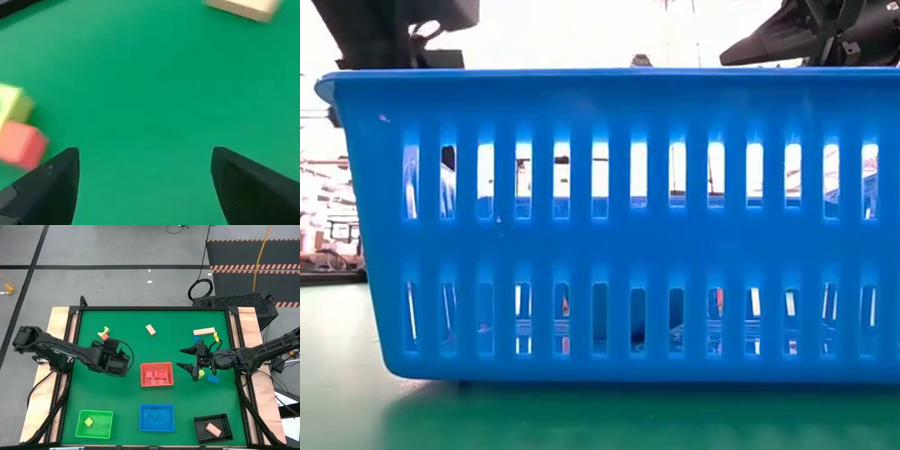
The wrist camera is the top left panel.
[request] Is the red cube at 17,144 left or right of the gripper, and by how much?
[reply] 9.4 cm to the left
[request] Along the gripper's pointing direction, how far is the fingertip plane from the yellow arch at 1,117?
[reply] 13.7 cm
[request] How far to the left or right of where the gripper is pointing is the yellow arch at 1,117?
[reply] 11.3 cm to the left
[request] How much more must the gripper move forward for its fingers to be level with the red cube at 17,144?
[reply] 11.8 cm
